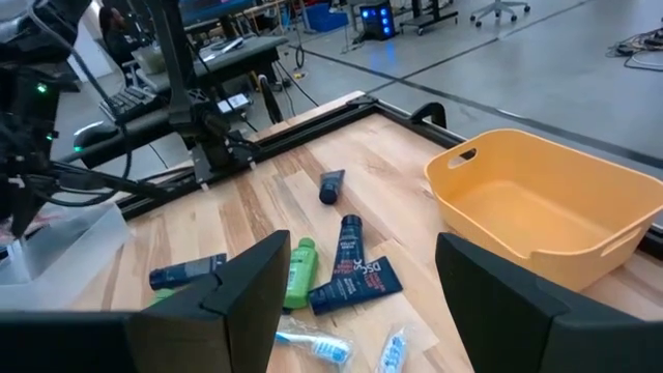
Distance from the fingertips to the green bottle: 0.313 m.
